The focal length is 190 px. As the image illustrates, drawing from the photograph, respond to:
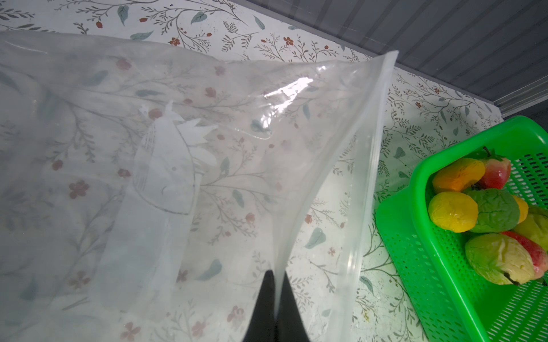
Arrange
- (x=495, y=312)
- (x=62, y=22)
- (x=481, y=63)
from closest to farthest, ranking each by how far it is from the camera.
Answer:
(x=62, y=22), (x=495, y=312), (x=481, y=63)

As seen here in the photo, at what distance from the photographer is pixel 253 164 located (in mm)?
249

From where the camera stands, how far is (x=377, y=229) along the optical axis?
0.931ft

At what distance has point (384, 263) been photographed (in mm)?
270

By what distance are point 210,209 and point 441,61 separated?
597 mm

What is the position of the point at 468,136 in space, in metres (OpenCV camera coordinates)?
(0.434, -0.073, 0.428)

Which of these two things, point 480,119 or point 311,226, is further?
point 480,119

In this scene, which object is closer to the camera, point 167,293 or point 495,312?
point 167,293

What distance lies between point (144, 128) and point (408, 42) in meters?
0.53

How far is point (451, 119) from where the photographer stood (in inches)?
16.84

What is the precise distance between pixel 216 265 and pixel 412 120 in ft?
1.41

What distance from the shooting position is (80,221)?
18.3 cm

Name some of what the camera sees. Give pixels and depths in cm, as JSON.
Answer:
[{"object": "food", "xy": [489, 213], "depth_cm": 28.3}, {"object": "zip-top bag", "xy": [207, 148], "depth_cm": 23.7}, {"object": "green basket", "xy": [415, 266], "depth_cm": 22.9}]

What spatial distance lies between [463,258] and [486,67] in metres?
0.44

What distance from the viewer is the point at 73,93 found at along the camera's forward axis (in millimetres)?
213

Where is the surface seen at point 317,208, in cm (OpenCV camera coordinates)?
(6.0, 4.8, 26.3)

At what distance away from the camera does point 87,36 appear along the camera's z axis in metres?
0.24

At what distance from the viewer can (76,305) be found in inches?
6.51
